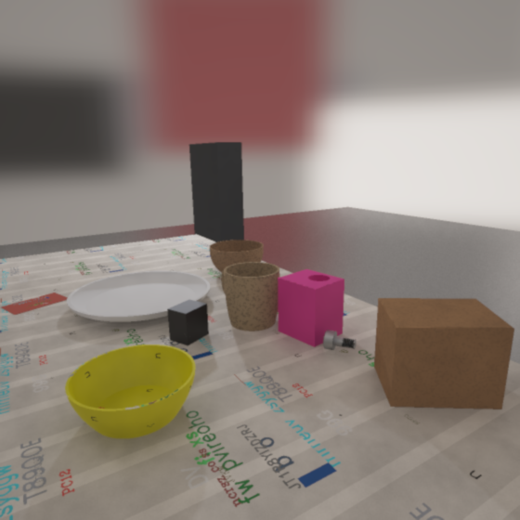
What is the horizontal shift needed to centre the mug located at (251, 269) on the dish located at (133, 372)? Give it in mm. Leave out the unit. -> 226
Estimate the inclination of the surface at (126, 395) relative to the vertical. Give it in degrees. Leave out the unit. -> 90
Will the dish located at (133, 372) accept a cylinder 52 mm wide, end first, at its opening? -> yes
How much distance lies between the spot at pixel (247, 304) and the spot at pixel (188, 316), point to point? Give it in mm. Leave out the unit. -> 77
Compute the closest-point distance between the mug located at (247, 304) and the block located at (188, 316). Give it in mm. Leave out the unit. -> 32
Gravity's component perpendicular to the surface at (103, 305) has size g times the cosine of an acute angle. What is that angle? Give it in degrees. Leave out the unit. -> 0
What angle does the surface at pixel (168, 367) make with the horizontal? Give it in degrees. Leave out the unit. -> 65
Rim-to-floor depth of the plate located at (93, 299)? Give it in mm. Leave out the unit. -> 16
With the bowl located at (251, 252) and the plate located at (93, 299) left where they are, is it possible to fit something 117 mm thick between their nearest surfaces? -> no
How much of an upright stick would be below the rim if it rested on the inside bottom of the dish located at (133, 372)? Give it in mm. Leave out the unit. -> 37
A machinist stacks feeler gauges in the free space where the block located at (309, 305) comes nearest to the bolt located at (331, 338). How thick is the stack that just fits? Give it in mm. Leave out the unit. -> 5
